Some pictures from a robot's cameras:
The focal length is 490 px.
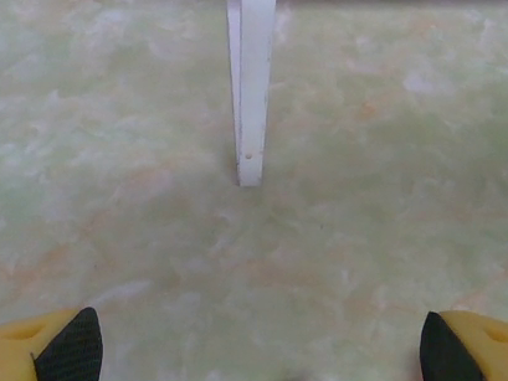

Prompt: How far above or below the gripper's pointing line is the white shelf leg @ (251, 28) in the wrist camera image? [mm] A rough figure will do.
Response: up by 27

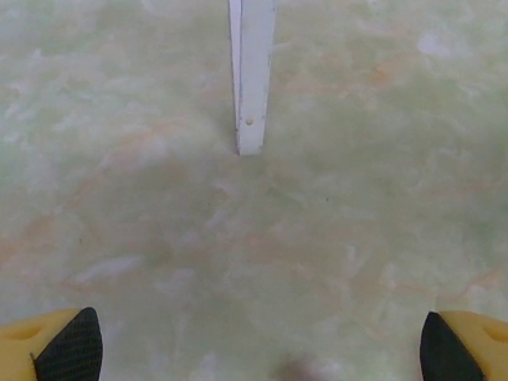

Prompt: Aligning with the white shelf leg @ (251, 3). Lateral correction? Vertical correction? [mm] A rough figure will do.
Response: left by 5, then up by 37

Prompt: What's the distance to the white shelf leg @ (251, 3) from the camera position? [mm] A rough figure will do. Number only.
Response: 158

